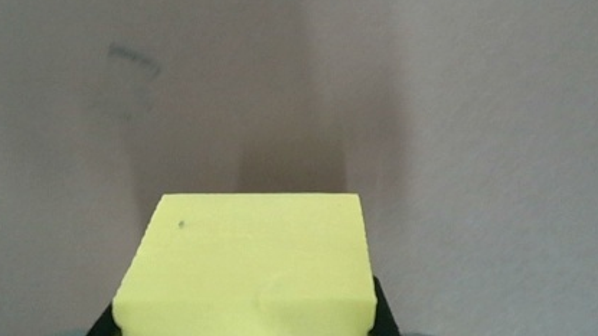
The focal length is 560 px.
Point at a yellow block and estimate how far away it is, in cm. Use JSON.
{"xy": [244, 303], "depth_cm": 12.4}
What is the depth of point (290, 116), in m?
0.192
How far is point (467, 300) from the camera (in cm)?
19.1
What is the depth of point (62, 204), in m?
0.205
